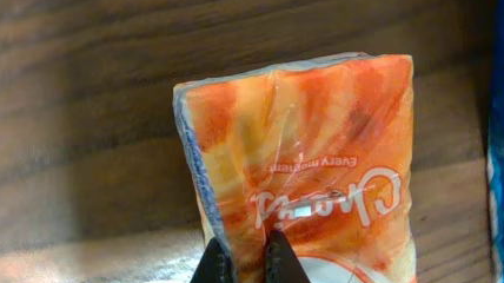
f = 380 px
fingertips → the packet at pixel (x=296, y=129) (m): 0.038
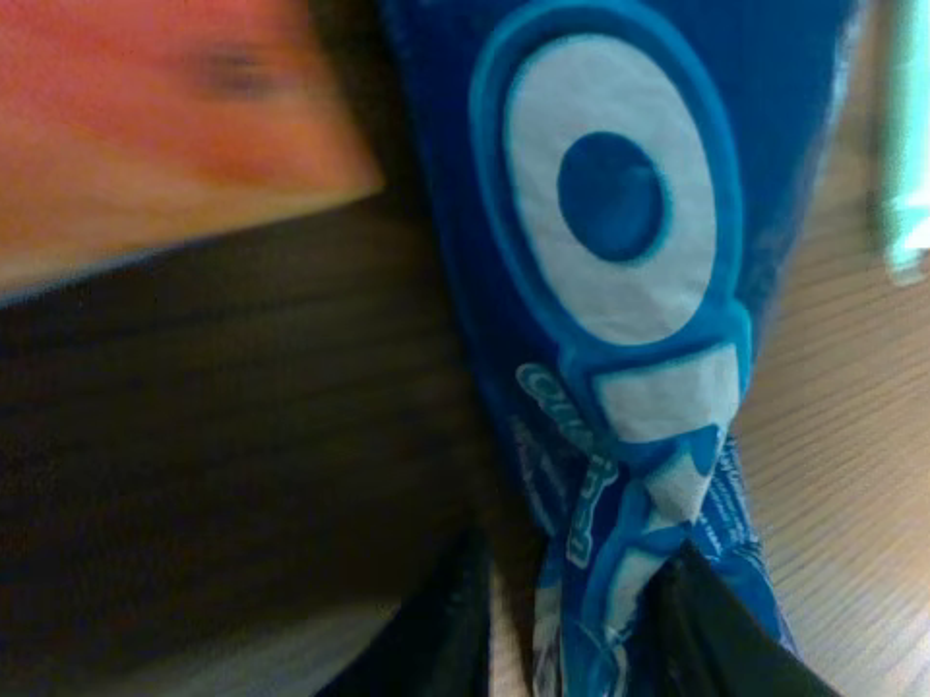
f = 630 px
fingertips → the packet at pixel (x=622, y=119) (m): 0.066
